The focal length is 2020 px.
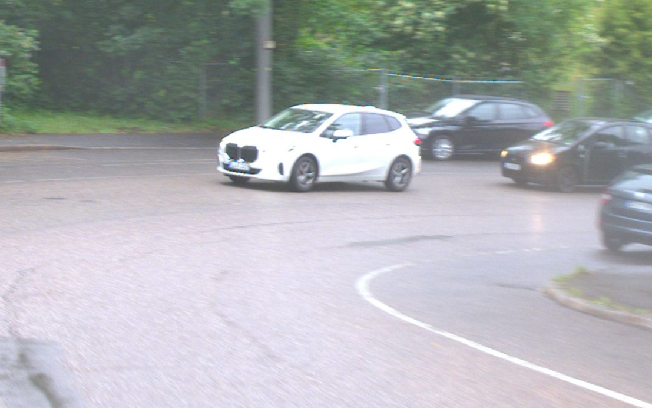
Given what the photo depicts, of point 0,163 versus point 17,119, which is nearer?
point 0,163

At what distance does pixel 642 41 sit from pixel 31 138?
2027 cm

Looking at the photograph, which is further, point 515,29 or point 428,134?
point 515,29

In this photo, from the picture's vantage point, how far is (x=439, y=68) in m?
54.0

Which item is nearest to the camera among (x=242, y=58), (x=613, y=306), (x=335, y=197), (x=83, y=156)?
(x=613, y=306)

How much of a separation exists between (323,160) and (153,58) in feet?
48.2

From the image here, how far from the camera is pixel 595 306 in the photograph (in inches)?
736

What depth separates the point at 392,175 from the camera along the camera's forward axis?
129ft

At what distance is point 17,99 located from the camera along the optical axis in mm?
43687

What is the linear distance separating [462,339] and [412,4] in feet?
135

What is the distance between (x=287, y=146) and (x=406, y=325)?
21.8 m

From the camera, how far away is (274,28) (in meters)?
49.0

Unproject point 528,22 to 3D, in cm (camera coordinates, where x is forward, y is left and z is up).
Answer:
(5351, -536, 478)

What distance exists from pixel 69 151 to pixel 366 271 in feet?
59.0

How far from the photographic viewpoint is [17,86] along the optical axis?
43.8 meters

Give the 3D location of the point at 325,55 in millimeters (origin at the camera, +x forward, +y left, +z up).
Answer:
(49191, 21, 3595)

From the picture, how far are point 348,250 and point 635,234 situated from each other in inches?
323

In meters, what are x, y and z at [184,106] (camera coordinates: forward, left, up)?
(49.90, 3.50, 2.39)

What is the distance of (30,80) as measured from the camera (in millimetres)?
44438

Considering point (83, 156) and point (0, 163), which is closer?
point (0, 163)

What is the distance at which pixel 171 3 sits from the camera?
51.6 m

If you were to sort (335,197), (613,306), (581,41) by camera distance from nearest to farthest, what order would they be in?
1. (613,306)
2. (335,197)
3. (581,41)

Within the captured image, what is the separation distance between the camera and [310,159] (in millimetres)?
36831
